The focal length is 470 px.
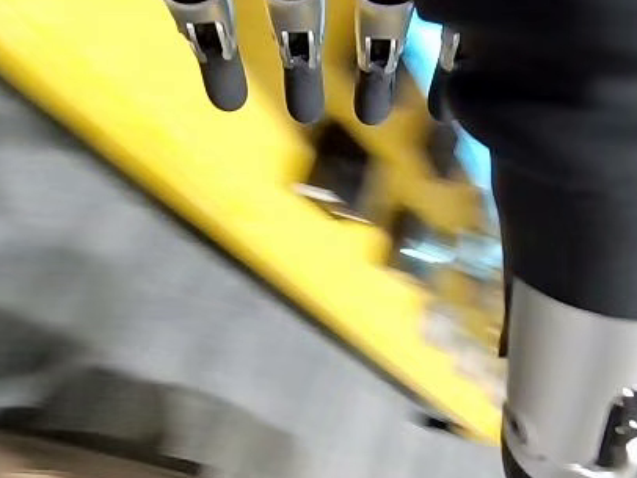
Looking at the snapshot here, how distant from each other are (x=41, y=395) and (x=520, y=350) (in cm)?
55.0

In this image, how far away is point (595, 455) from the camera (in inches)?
3.20

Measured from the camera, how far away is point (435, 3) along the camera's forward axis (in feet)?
0.212

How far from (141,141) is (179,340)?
0.304m

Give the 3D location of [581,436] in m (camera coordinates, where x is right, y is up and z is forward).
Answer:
(0.047, -0.035, 0.081)

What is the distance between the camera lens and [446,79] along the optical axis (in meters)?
0.072

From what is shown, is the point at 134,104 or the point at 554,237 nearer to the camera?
the point at 554,237

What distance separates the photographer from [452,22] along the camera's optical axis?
0.064 metres

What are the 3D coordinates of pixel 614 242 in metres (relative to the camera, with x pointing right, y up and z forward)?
(0.040, 0.000, 0.061)

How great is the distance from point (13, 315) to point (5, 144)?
6.67 inches

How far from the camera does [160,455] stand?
0.598 meters

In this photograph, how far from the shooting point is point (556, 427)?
83mm

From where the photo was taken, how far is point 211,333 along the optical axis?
65.5cm

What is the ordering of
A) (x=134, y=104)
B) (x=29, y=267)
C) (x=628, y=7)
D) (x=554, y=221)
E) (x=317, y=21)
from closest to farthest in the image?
(x=628, y=7), (x=554, y=221), (x=317, y=21), (x=134, y=104), (x=29, y=267)

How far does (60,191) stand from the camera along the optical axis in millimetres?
534

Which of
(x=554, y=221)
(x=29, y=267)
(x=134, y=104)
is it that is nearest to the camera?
(x=554, y=221)

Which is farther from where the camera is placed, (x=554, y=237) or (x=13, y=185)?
(x=13, y=185)

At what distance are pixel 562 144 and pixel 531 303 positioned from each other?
0.102 ft

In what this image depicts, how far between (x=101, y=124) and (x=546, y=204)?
41.5 centimetres

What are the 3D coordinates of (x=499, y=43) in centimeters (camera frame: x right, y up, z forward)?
(2.3, 2.5, 5.9)

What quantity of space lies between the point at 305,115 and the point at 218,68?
1.42 inches

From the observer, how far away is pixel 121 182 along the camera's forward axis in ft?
1.895
